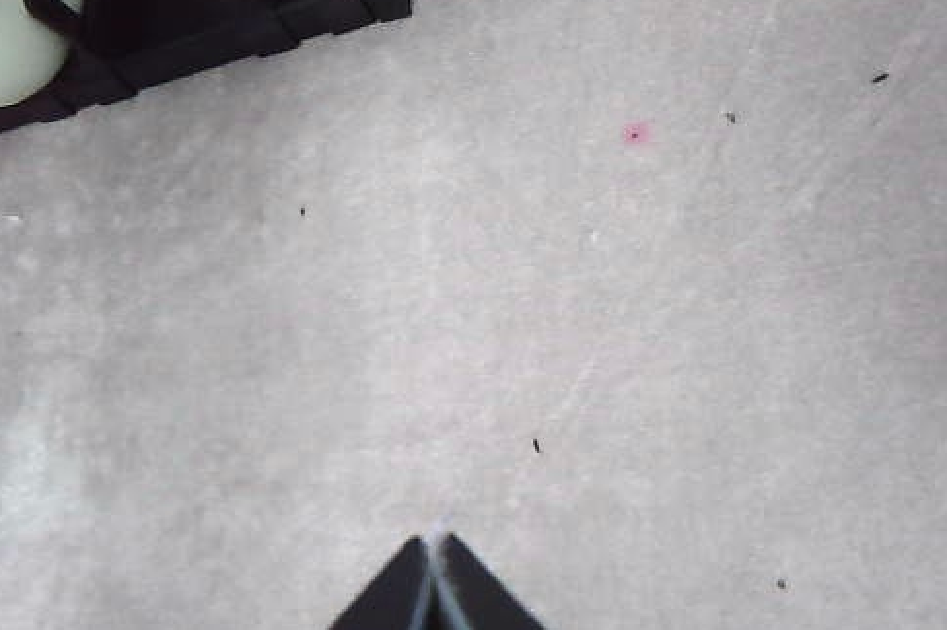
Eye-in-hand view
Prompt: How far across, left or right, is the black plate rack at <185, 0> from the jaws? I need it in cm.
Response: 13.0 cm left

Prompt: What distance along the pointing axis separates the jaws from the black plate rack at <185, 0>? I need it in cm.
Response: 38.8 cm

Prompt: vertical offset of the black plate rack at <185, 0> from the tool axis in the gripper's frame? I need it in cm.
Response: 9.5 cm up

